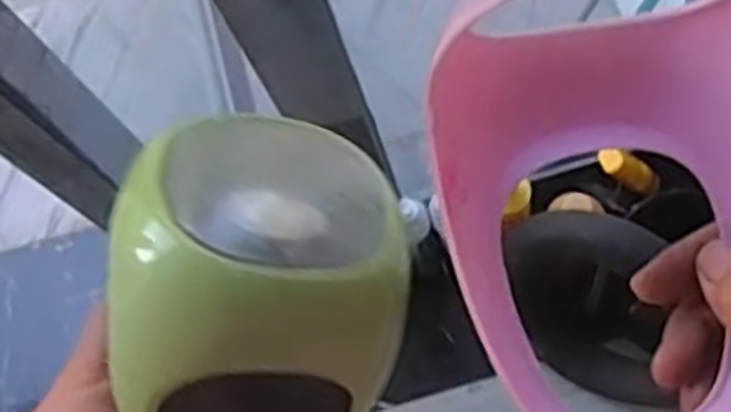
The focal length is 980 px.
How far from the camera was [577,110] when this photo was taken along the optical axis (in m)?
0.311

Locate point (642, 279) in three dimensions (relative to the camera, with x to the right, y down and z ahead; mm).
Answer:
(92, 24, 316)

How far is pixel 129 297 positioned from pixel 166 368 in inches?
1.12

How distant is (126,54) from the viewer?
182.2 cm

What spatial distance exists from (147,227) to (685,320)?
7.54 inches

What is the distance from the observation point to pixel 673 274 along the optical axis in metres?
0.313

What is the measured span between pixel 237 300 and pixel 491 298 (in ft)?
0.302

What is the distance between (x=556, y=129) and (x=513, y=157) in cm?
1.8

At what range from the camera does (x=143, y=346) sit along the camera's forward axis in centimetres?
36.1

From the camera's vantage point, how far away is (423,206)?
1298 millimetres

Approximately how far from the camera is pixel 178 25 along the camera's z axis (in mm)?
1874

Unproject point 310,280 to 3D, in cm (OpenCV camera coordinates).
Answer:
(-1.8, 2.6, 34.6)

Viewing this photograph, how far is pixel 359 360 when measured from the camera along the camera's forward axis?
14.74 inches

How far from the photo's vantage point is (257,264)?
0.340 meters

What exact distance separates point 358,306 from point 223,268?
0.052m

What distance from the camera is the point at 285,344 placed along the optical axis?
350mm

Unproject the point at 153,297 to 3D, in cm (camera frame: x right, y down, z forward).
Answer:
(-7.4, 3.2, 35.7)
